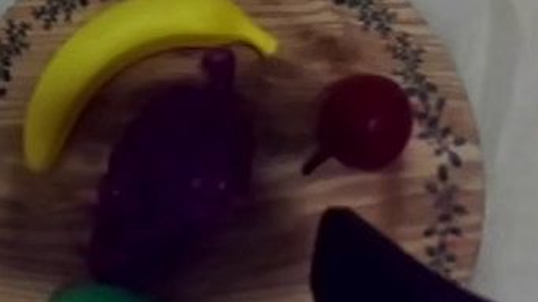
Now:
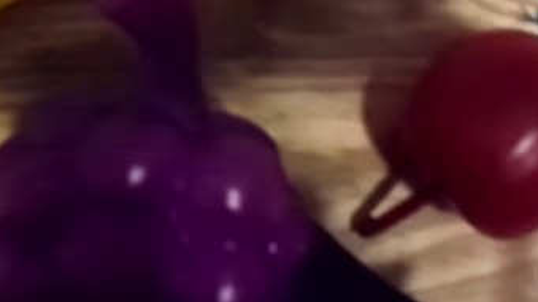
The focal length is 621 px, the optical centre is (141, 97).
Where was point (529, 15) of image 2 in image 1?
[396, 71]
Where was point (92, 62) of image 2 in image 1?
[182, 88]
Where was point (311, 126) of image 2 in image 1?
[282, 122]
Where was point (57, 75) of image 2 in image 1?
[164, 93]
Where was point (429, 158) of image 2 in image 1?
[327, 128]
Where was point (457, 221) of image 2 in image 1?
[358, 174]
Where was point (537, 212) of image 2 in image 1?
[375, 151]
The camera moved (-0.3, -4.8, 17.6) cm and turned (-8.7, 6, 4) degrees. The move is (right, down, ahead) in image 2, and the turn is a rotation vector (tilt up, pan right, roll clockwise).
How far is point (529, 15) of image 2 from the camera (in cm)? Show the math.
In image 1: (396, 71)
Lens distortion: too large to triangulate
Depth by eye ≈ 14.0 cm
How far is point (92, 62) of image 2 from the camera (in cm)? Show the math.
In image 1: (182, 88)
Lens distortion: small
With the camera's turn undone = (182, 88) rotated by (8.7, -6, -4) degrees = (113, -8)
Shift in y = -8 - 62 = -70 px
Pixels from centre = -8 - 97 = -105 px
Depth = (focal length × move down - pixels from centre × move ahead) / shift = (621 × (-4.8) - (-105) × 17.6) / (-70) = (-2980.8 - (-1848)) / (-70) = -1132.8 / (-70) = 16.2 cm
